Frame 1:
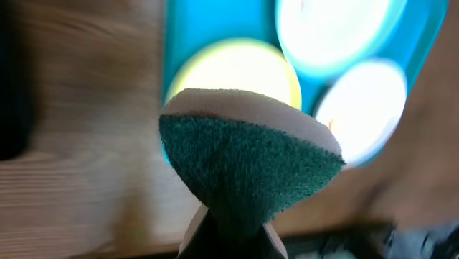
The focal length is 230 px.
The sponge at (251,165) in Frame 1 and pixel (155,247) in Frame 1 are 41.1 centimeters apart.
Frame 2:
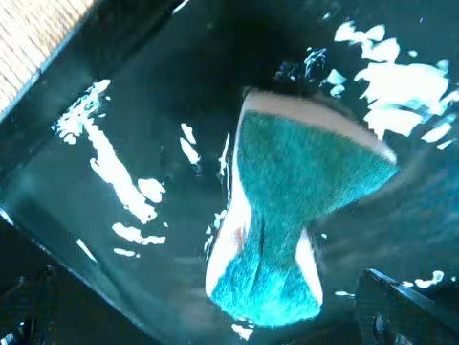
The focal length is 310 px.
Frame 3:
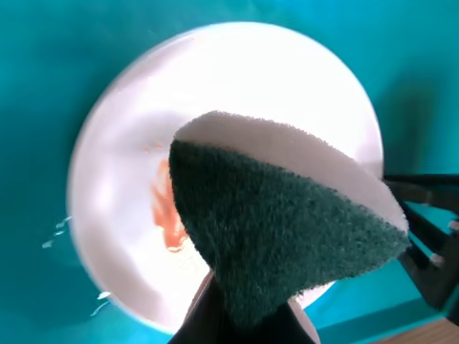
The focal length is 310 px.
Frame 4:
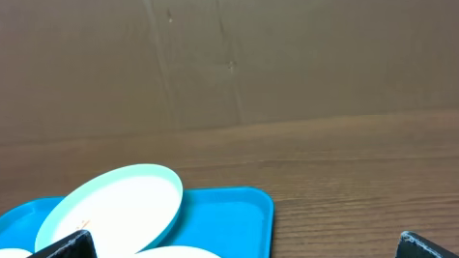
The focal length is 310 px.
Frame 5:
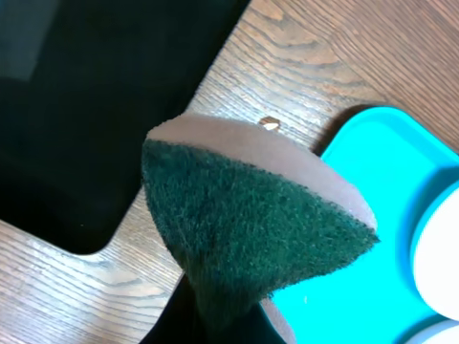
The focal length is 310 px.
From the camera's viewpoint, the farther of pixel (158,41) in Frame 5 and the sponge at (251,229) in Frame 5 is pixel (158,41) in Frame 5.
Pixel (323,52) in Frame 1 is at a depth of 32.7 centimeters.
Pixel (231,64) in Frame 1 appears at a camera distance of 29.1 centimeters.
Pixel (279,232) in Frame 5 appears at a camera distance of 6.2 centimeters.
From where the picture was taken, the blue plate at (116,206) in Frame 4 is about 45.3 centimeters away.
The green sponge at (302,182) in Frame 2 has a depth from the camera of 10.7 centimeters.
